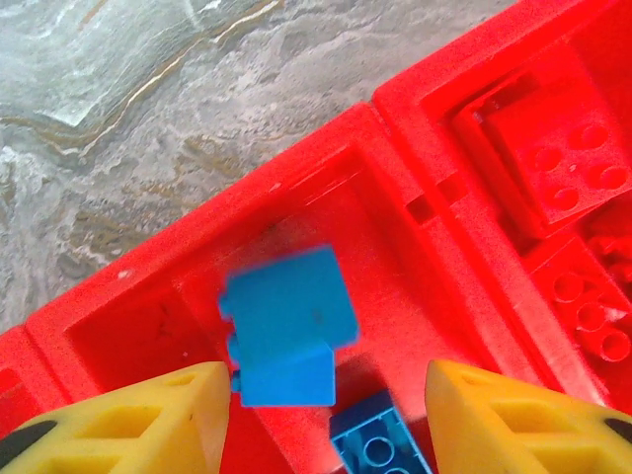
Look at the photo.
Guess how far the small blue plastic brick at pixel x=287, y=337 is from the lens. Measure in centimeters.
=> Roughly 14.9 centimeters from the viewpoint.
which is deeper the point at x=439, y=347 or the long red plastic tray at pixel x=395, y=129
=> The point at x=439, y=347 is deeper.
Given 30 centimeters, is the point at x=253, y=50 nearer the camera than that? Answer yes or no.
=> yes
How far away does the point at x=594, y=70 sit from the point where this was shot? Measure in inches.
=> It's 6.9 inches away.
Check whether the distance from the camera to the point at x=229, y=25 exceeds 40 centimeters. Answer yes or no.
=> no
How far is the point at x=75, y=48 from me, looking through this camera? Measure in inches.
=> Roughly 7.4 inches.
